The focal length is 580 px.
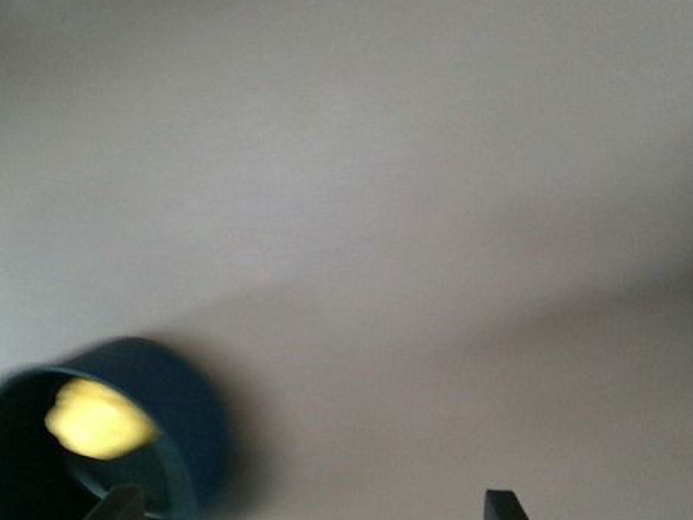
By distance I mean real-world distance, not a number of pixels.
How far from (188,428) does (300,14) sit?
0.920 feet

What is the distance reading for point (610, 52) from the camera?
33.5 centimetres

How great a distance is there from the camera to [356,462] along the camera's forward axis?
0.414m

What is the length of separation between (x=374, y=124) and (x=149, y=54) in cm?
16.8

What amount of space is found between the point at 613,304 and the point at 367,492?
8.53 inches

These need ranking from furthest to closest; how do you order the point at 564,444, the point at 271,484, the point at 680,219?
the point at 271,484 > the point at 564,444 > the point at 680,219

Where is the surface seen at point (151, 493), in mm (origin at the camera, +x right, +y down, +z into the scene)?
(-156, 187, 451)

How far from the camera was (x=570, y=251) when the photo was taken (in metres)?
0.356

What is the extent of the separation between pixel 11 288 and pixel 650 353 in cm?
47.7

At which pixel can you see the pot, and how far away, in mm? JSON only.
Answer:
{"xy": [102, 455], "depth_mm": 420}

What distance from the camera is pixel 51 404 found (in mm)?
432

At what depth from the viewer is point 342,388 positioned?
408 mm

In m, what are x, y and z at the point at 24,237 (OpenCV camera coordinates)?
(-0.254, -0.017, 0.458)

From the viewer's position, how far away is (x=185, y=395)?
39.8 cm

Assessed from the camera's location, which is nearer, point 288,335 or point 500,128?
point 500,128

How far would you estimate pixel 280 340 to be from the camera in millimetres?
414

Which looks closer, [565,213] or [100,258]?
[565,213]

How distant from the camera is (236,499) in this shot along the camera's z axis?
0.444 m
